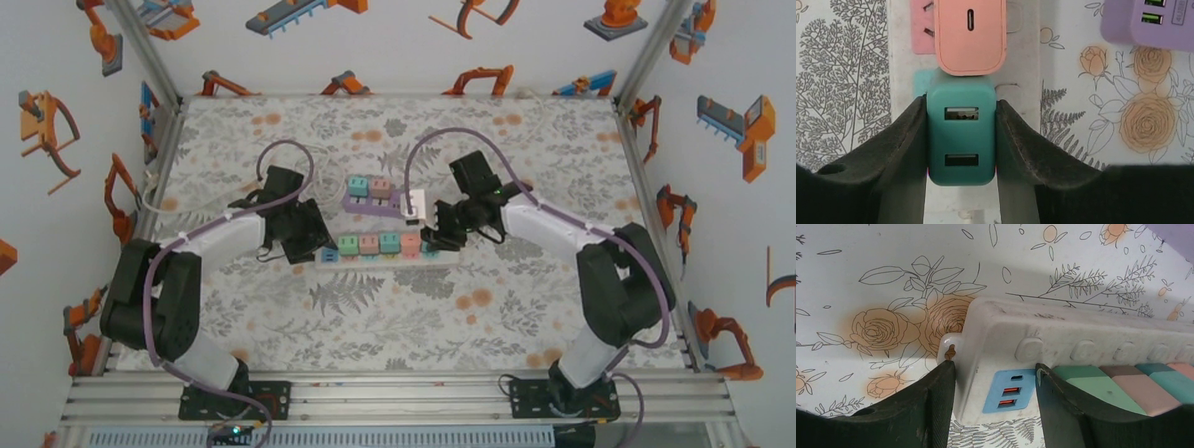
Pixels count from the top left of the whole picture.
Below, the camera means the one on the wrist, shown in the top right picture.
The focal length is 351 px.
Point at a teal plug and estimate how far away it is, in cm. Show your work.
Location: (961, 135)
Edge pixels: (959, 76), (959, 185)
Size in the image = 185 - 76 = 109 px
Real size ≈ 4.1 cm
Depth = focal length * real size / size in the image = 351 * 4.1 / 109 = 13.2 cm
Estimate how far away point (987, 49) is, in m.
0.135
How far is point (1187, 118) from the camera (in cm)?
23.0
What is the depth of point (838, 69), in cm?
20.0
